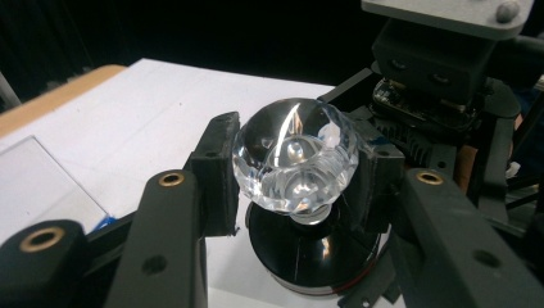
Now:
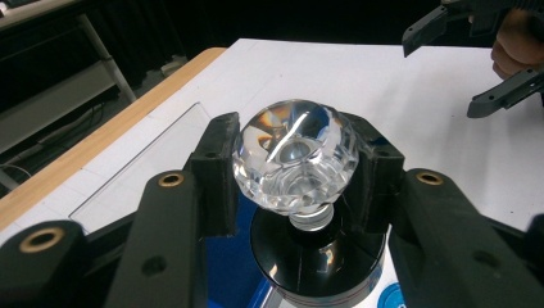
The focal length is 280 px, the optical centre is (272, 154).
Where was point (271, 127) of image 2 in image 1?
moved
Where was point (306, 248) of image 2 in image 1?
moved
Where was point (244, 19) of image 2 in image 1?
[162, 39]
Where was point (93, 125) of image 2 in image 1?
out of view
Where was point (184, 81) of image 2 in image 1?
[65, 101]
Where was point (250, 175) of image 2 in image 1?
moved
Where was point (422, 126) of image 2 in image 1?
hidden
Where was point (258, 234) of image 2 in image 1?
moved
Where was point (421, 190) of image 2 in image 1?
on the gripper
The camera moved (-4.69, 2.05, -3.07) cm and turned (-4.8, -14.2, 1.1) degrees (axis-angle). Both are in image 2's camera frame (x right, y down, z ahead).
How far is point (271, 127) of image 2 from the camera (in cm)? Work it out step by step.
In image 1: it moved, so can't triangulate
Depth ≈ 9.5 cm
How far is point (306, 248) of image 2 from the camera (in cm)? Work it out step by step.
In image 1: it moved, so can't triangulate
Depth ≈ 11.0 cm
